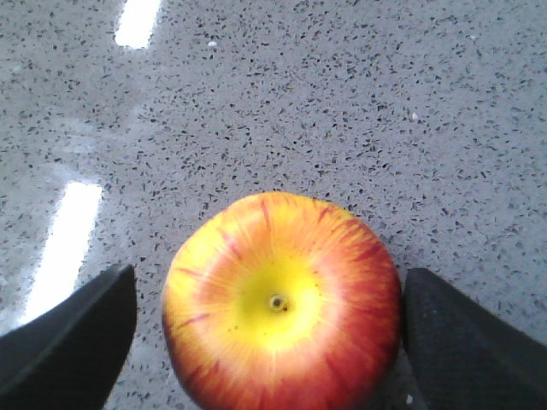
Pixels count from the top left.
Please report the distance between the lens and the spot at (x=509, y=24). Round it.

Roughly 23 centimetres

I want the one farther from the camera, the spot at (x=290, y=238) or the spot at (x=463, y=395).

The spot at (x=290, y=238)

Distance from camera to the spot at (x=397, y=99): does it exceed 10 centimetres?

Yep

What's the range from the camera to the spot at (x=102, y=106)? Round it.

Roughly 21 centimetres

